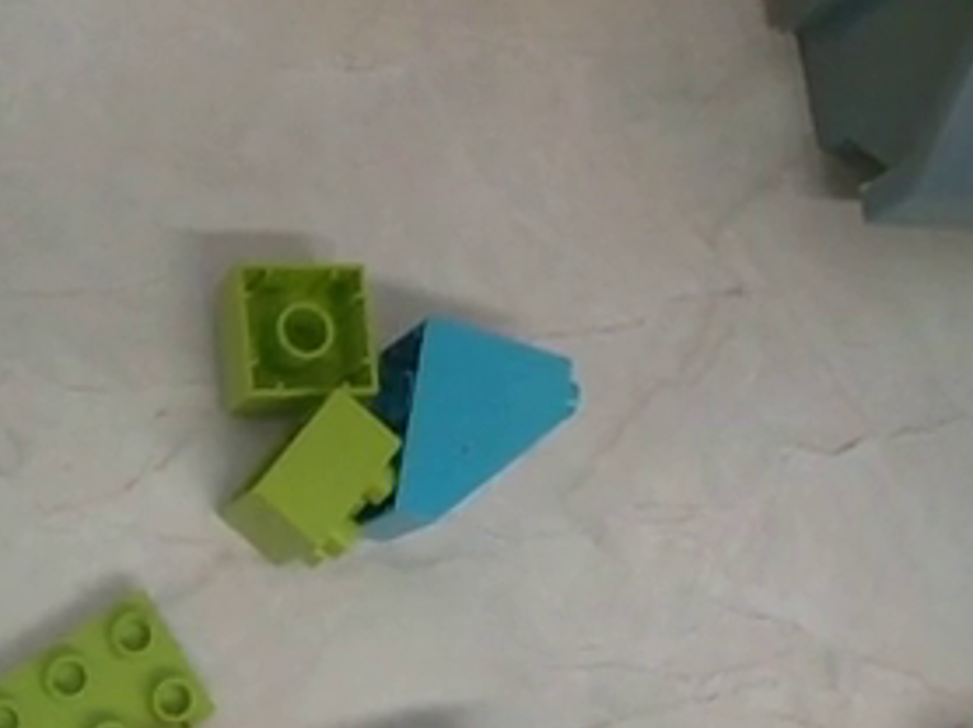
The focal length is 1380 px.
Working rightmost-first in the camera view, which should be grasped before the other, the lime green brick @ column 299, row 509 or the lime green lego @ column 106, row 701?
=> the lime green brick
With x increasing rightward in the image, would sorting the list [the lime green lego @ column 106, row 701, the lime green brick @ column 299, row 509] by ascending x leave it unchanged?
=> yes
